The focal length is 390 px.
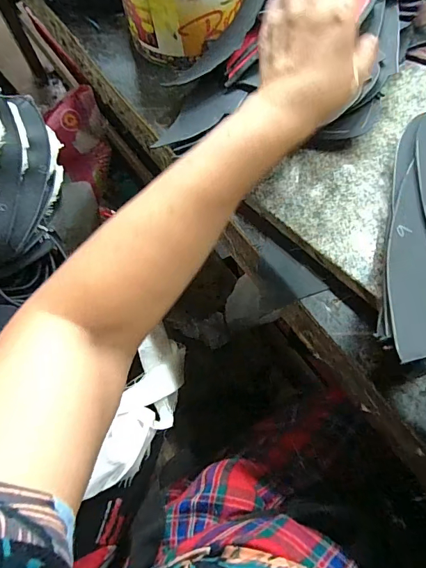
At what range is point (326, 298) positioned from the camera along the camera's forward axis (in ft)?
1.125

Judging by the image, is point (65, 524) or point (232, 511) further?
point (232, 511)

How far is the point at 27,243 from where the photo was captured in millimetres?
537

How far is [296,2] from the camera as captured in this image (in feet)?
0.929

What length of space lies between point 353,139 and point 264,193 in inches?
4.54

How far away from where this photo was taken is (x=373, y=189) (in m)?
0.362

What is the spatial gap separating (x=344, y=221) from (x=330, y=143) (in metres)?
0.092

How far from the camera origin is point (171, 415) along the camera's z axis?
51.2cm

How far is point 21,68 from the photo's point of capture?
1.611 m

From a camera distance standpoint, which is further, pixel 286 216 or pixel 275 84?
pixel 286 216

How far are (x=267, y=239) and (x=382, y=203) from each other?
0.113m

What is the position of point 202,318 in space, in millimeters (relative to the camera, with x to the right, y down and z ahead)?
(-27, 96, 1119)

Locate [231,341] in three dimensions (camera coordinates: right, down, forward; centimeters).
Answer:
(5.3, 15.2, 105.0)

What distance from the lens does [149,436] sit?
46.9cm

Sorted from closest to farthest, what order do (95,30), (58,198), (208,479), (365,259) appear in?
(365,259) < (208,479) < (95,30) < (58,198)

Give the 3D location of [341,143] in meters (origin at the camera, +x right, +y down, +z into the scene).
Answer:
(0.131, -0.143, 0.384)

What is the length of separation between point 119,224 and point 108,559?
0.411m

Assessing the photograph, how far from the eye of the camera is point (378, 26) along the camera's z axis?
40.5cm

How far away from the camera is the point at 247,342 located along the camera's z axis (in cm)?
103.2

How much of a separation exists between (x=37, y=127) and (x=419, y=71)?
0.474m

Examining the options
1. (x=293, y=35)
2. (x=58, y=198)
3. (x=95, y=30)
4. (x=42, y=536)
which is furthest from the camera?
(x=58, y=198)

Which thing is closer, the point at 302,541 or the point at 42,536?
the point at 42,536
